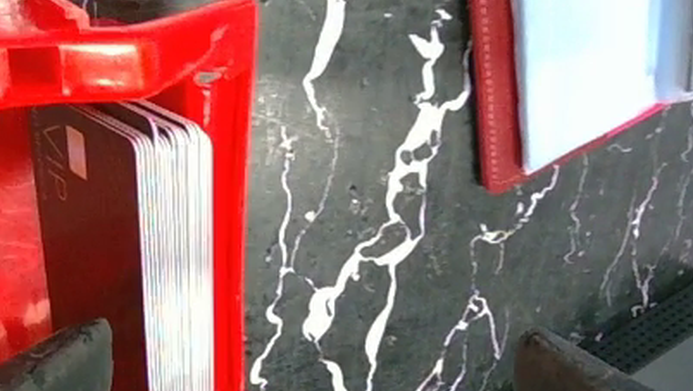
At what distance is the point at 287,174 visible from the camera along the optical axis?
0.748 ft

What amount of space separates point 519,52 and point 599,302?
0.474ft

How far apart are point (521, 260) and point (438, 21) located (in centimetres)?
11.0

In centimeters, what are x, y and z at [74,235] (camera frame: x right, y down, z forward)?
(-6.5, 1.0, 17.5)

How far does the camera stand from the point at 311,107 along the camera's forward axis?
0.224m

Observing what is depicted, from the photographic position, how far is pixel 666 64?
0.283 meters

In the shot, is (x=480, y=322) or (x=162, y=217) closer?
(x=162, y=217)

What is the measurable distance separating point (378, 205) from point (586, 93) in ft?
0.282

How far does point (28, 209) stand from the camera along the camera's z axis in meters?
0.188

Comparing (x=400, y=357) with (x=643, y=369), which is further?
(x=643, y=369)

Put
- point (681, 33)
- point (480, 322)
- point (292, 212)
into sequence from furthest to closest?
point (480, 322) > point (681, 33) > point (292, 212)

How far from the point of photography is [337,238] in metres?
0.247

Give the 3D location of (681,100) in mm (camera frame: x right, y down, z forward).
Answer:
(129, -36, 293)

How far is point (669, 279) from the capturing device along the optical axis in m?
0.360

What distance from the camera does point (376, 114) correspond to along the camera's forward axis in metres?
0.237

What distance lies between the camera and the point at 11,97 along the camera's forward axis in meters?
0.105

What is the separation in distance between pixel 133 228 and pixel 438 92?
5.01 inches

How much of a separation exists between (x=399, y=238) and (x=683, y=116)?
0.470 ft

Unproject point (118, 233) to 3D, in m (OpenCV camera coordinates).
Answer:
(-0.048, 0.008, 0.156)

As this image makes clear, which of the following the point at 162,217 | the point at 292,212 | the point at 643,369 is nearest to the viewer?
the point at 162,217

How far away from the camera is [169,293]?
15.7cm

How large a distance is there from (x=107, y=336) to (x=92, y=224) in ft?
0.102

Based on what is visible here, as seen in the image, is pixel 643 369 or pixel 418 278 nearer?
pixel 418 278
